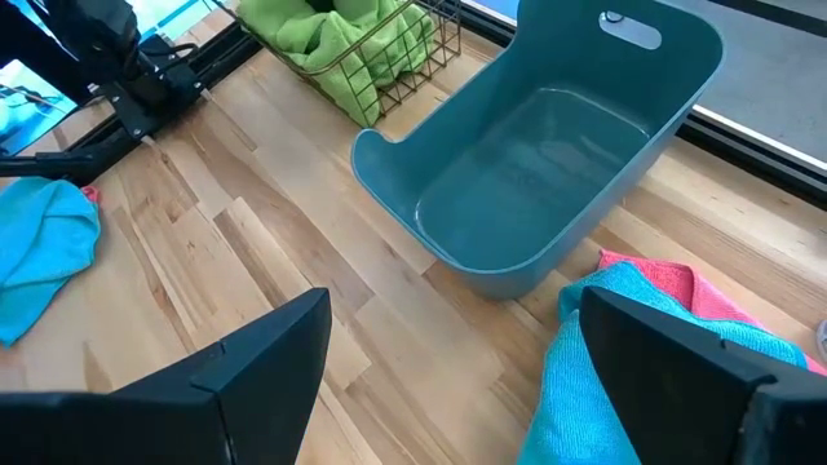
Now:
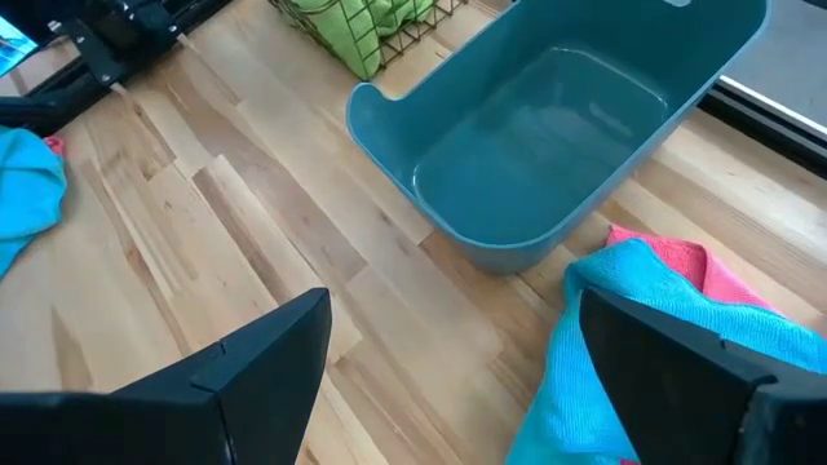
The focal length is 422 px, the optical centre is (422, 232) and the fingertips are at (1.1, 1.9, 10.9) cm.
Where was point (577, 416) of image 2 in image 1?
[573, 432]
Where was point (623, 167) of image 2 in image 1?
[606, 189]
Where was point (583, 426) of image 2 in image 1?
[579, 442]
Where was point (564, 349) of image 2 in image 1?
[558, 367]
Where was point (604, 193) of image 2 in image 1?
[590, 215]
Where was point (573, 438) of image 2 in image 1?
[569, 453]
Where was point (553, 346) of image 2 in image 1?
[548, 365]
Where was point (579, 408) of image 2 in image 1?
[575, 424]
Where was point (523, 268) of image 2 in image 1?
[521, 293]
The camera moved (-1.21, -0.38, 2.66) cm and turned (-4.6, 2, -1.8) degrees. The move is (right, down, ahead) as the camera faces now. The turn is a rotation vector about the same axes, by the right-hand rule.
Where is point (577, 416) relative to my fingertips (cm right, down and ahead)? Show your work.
Match in image 1: (573, 432)
Lens distortion: small
Without the rotation = (573, 432) rotated by (4.6, -2, 1.8) degrees = (546, 394)
Disparity in x = 546 - 577 = -31 px
Pixels from centre = 546 - 422 = 124 px
Depth = (focal length * move right - pixels from centre * move ahead) / disparity = (422 * (-1.21) - 124 * 2.66) / (-31) = (-510.62 - 329.84) / (-31) = -840.46 / (-31) = 27.1 cm
Right of the camera = (x - centre x) * depth / focal length = (577 - 422) * 27.1 / 422 = 10.0 cm
Down from the camera = (y - centre y) * depth / focal length = (416 - 232) * 27.1 / 422 = 11.8 cm
From the fingertips = (right, down, depth) - fingertips = (10.0, 11.8, 27.1) - (1.1, 1.9, 10.9) = (8.9, 9.9, 16.2) cm
If I closed now, would that point be between the fingertips? no
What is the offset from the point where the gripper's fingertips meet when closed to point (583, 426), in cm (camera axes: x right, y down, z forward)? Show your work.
Match in image 1: (579, 442)
Lens distortion: small
Without the rotation = (579, 442) rotated by (4.6, -2, 1.8) degrees = (551, 403)
Disparity in x = 551 - 583 = -32 px
Pixels from centre = 551 - 422 = 129 px
Depth = (focal length * move right - pixels from centre * move ahead) / disparity = (422 * (-1.21) - 129 * 2.66) / (-32) = (-510.62 - 343.14) / (-32) = -853.76 / (-32) = 26.7 cm
Right of the camera ~ 10.3 cm
Down from the camera ~ 12.4 cm
From the fingertips = (right, down, depth) - fingertips = (10.3, 12.4, 26.7) - (1.1, 1.9, 10.9) = (9.2, 10.5, 15.8) cm
If I closed now, would that point be between the fingertips? no
